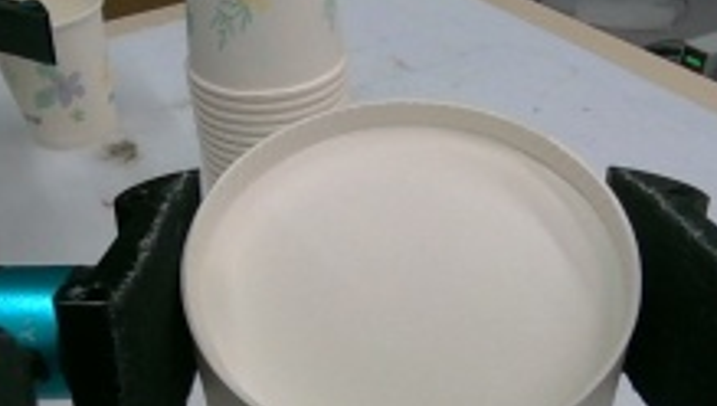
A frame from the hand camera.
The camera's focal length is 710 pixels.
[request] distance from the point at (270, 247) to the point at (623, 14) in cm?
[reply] 237.9
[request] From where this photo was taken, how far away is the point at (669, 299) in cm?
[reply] 8.9
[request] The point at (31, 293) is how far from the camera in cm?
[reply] 7.9
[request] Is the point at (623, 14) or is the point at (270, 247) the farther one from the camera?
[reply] point at (623, 14)
